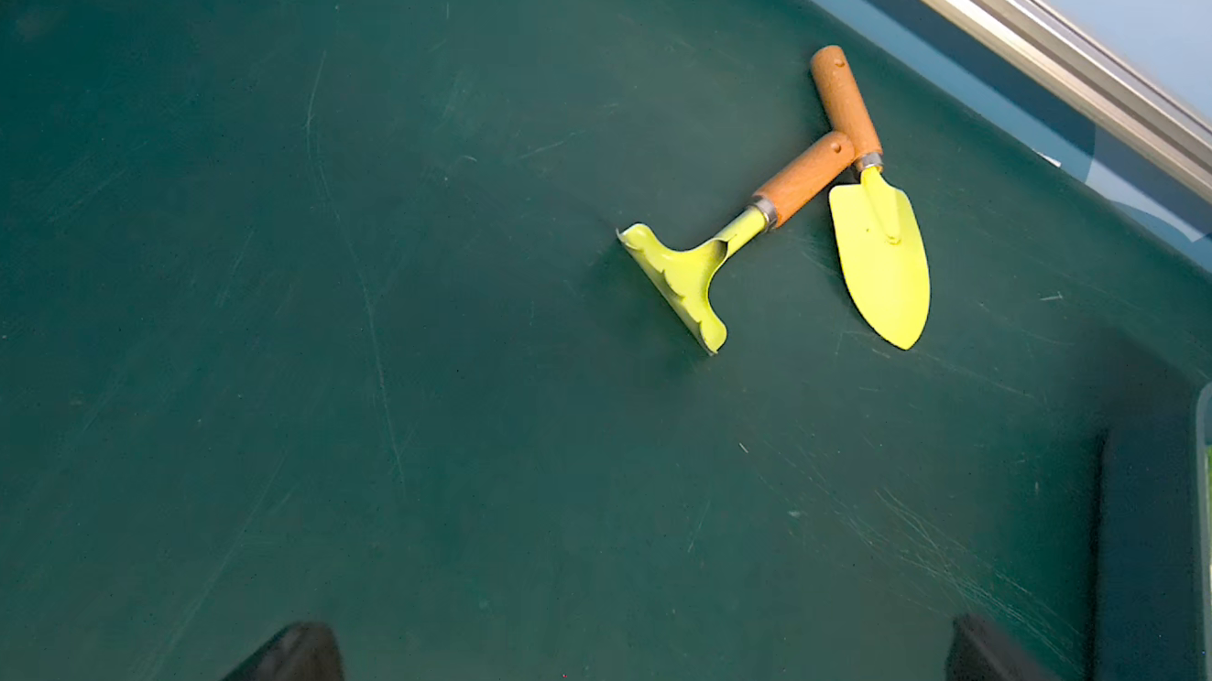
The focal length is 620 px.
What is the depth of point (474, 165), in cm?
28.7
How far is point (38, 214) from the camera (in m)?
0.219
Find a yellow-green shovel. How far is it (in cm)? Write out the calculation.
Pixel: (884, 261)
Edges: (825, 48), (907, 348)
Apparent size = √((907 − 825)² + (348 − 48)²) = 311 px
Real size ≈ 17.7 cm
Distance = focal length × real size ÷ apparent size = 620 × 17.7 ÷ 311 = 35.3 cm
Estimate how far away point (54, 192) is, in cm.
22.3
